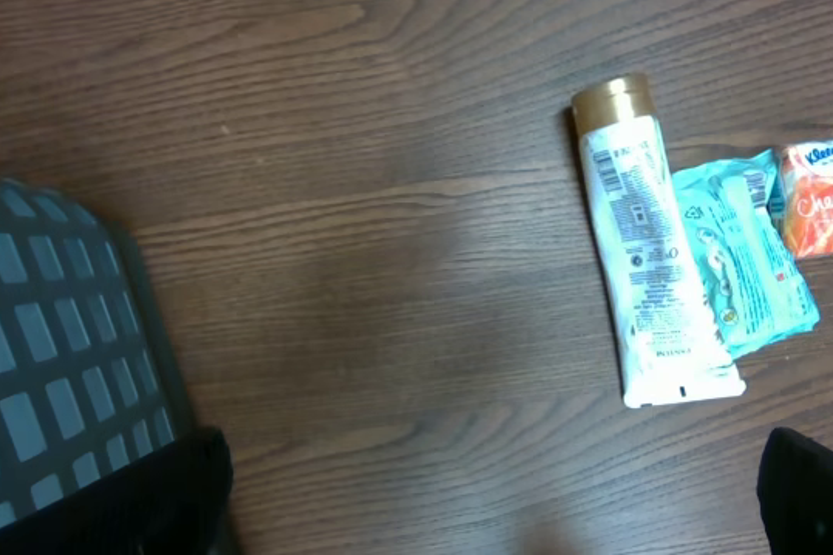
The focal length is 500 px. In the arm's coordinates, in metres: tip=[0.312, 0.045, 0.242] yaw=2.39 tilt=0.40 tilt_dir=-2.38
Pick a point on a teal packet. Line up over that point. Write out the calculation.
Teal packet: at (759, 297)
Spot straight below the gripper: (474, 308)
Offset right in the picture ≈ 0.182 m
Offset up in the picture ≈ 0.012 m
Picture right, in the arm's axes = (cos(yaw), sin(yaw)) = (cos(2.39), sin(2.39)) = (-0.731, 0.683)
Picture up, in the arm's axes = (-sin(yaw), cos(yaw)) = (-0.683, -0.731)
Move = offset right * picture right + offset up * picture up = 0.182 * (-0.731, 0.683) + 0.012 * (-0.683, -0.731) = (-0.141, 0.116) m
New position = tip + move = (0.312, 0.045) + (-0.141, 0.116) = (0.171, 0.161) m
Length of the move = sqrt((-0.141)^2 + 0.116^2) = 0.183 m
Lined up already (within 0.02 m)? 0.183 >= 0.02, so no
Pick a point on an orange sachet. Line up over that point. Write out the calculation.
Orange sachet: at (821, 215)
Spot straight below the gripper: (474, 308)
Offset right in the picture ≈ 0.217 m
Offset up in the picture ≈ 0.064 m
Picture right, in the arm's axes = (cos(yaw), sin(yaw)) = (cos(2.39), sin(2.39)) = (-0.731, 0.683)
Picture up, in the arm's axes = (-sin(yaw), cos(yaw)) = (-0.683, -0.731)
Move = offset right * picture right + offset up * picture up = 0.217 * (-0.731, 0.683) + 0.064 * (-0.683, -0.731) = (-0.202, 0.101) m
New position = tip + move = (0.312, 0.045) + (-0.202, 0.101) = (0.110, 0.146) m
Length of the move = sqrt((-0.202)^2 + 0.101^2) = 0.226 m
Lined up already (within 0.02 m)? 0.226 >= 0.02, so no
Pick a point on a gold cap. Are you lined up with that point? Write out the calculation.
Gold cap: at (609, 104)
Spot straight below the gripper: (474, 308)
Offset right in the picture ≈ 0.078 m
Offset up in the picture ≈ 0.128 m
Picture right, in the arm's axes = (cos(yaw), sin(yaw)) = (cos(2.39), sin(2.39)) = (-0.731, 0.683)
Picture up, in the arm's axes = (-sin(yaw), cos(yaw)) = (-0.683, -0.731)
Move = offset right * picture right + offset up * picture up = 0.078 * (-0.731, 0.683) + 0.128 * (-0.683, -0.731) = (-0.144, -0.040) m
New position = tip + move = (0.312, 0.045) + (-0.144, -0.040) = (0.168, 0.005) m
Length of the move = sqrt((-0.144)^2 + (-0.040)^2) = 0.149 m
Lined up (within 0.02 m)? 0.149 >= 0.02, so no
